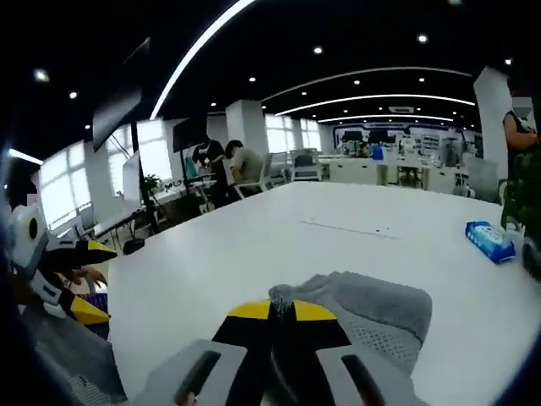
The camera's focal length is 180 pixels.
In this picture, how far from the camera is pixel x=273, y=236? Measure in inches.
About 18.6 in
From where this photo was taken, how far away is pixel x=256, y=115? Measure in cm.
About 380.8 cm
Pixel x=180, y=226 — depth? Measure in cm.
About 65.2 cm
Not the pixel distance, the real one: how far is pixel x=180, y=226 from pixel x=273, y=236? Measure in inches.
About 16.8 in
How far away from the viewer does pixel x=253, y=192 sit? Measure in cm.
About 199.3 cm
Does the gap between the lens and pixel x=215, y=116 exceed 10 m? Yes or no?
No
